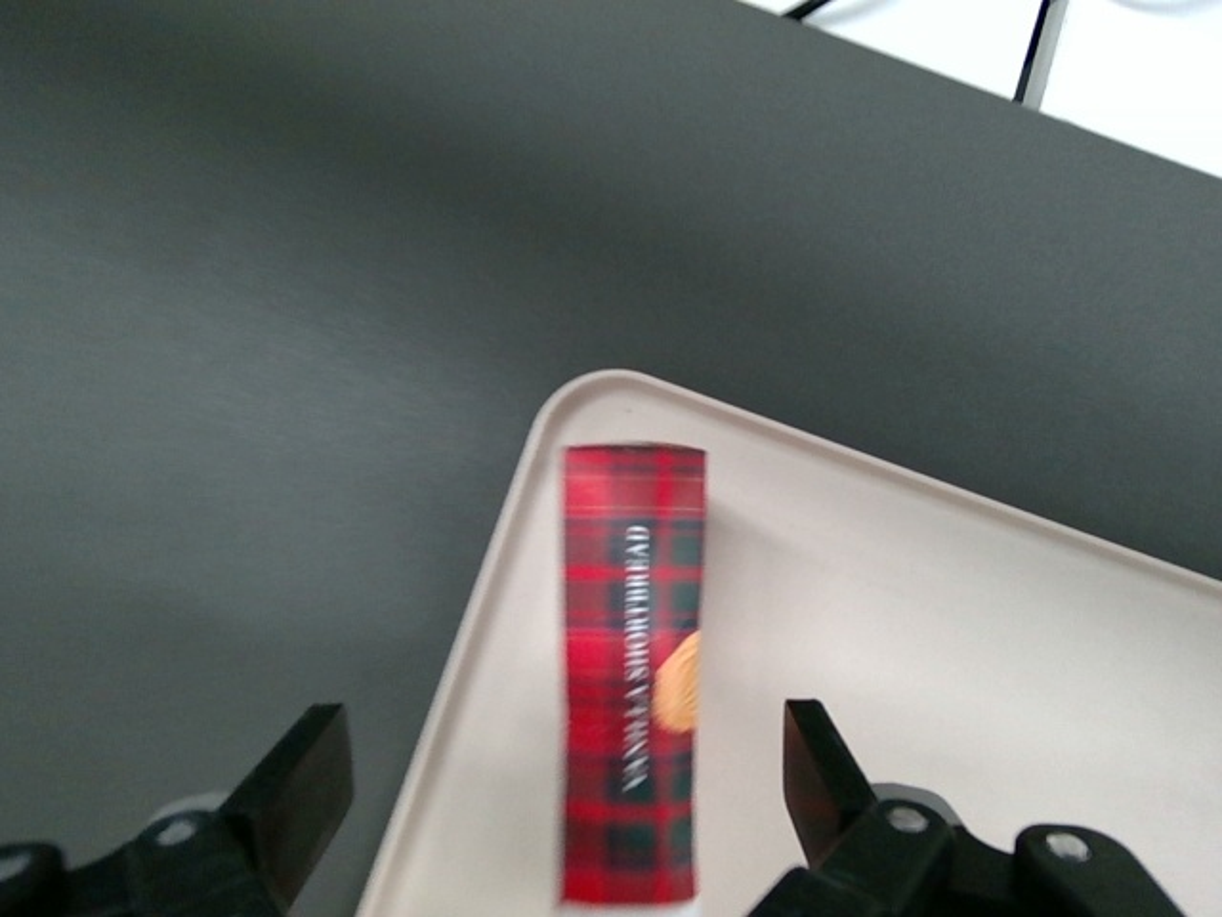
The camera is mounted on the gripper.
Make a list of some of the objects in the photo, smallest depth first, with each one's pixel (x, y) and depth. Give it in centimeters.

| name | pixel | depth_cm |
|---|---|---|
| red plaid shortbread package | [634, 514] | 19.4 |
| white plastic tray | [1020, 669] | 30.7 |

